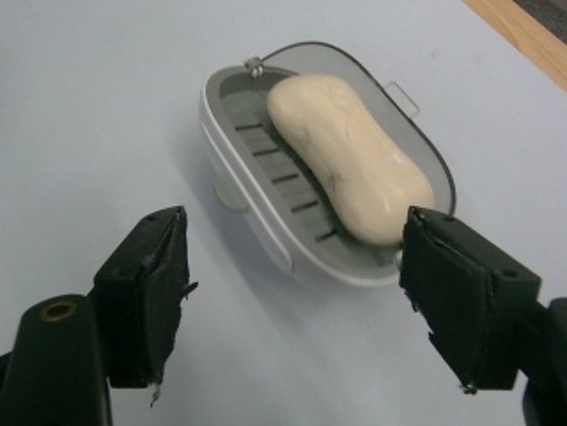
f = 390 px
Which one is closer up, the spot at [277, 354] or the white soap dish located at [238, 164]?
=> The white soap dish located at [238, 164]
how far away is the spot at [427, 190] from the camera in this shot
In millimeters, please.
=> 172 millimeters
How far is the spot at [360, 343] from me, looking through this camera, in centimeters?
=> 19.2 centimeters
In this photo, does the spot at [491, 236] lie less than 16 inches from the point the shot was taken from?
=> Yes
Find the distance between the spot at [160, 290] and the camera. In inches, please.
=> 3.0 inches
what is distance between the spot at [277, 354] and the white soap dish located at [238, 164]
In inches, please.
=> 3.7 inches
